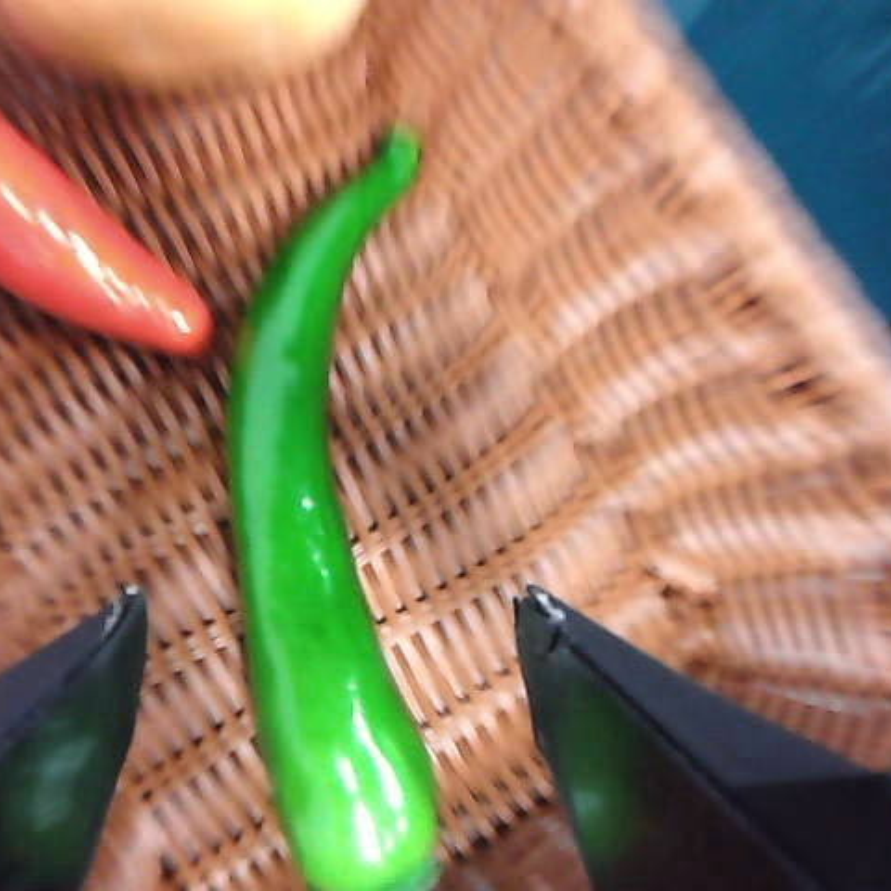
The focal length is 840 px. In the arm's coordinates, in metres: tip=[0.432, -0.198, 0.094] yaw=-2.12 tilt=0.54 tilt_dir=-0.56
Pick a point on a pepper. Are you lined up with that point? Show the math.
Pepper: pixel (312, 633)
Spot straight below the gripper: (339, 638)
Offset right in the image ≈ -0.005 m
Offset up in the image ≈ 0.001 m
Image right, in the arm's axes = (cos(yaw), sin(yaw)) = (cos(-2.12), sin(-2.12)) = (-0.522, -0.853)
Image up, in the arm's axes = (-sin(yaw), cos(yaw)) = (0.853, -0.522)
Move = offset right · image right + offset up · image up = -0.005 · (-0.522, -0.853) + 0.001 · (0.853, -0.522) = (0.003, 0.004) m
Target = tip + move = (0.432, -0.198) + (0.003, 0.004) = (0.435, -0.194) m
Length of the move = √(0.003² + 0.004²) = 0.005 m
Lined up (within 0.02 m)? 0.005 < 0.02, so yes
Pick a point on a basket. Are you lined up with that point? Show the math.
Basket: pixel (619, 466)
Spot straight below the gripper: (339, 638)
Offset right in the image ≈ 0.065 m
Offset up in the image ≈ 0.037 m
Image right, in the arm's axes = (cos(yaw), sin(yaw)) = (cos(-2.12), sin(-2.12)) = (-0.522, -0.853)
Image up, in the arm's axes = (-sin(yaw), cos(yaw)) = (0.853, -0.522)
Move = offset right · image right + offset up · image up = 0.065 · (-0.522, -0.853) + 0.037 · (0.853, -0.522) = (-0.002, -0.075) m
Target = tip + move = (0.432, -0.198) + (-0.002, -0.075) = (0.430, -0.273) m
Length of the move = √((-0.002)² + (-0.075)²) = 0.075 m
Lined up (within 0.02 m)? 0.075 ≥ 0.02, so no
